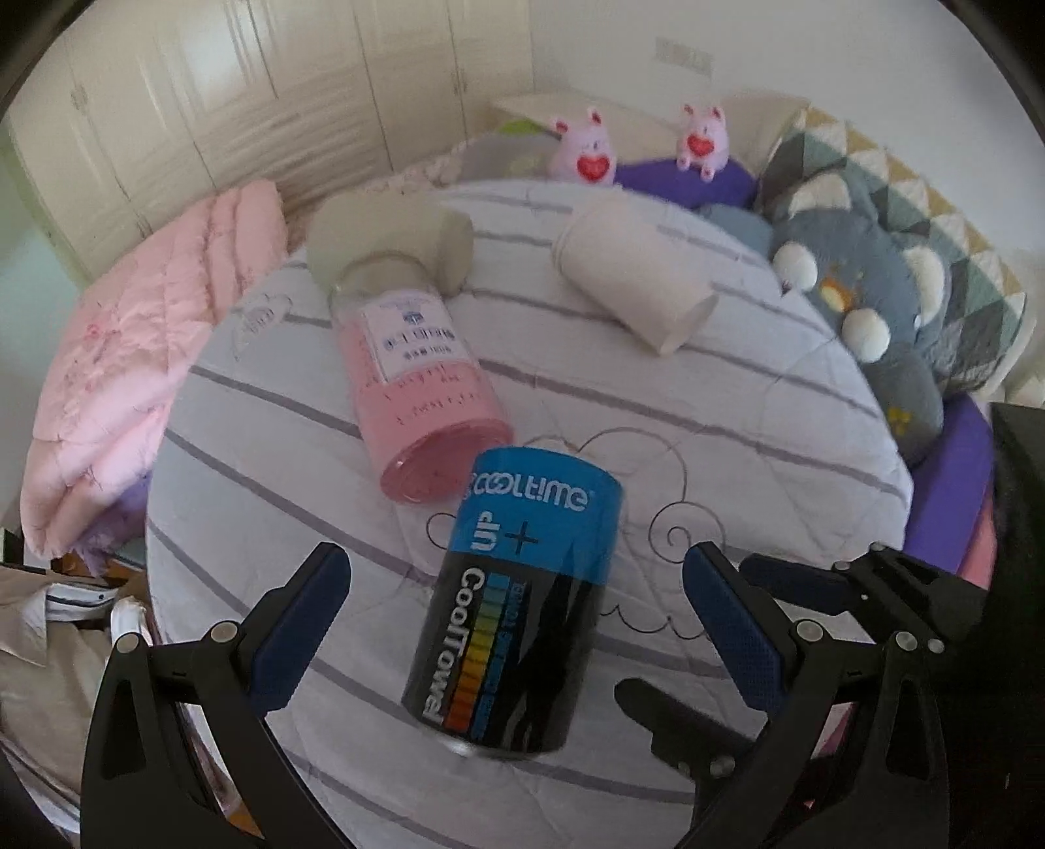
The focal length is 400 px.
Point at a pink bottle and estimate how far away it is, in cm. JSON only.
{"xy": [430, 411], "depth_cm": 15.6}
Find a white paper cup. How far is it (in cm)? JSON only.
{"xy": [607, 251], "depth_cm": 21.2}
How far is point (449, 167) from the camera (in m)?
1.120
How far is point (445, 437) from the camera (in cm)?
15.8
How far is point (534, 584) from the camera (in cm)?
12.2
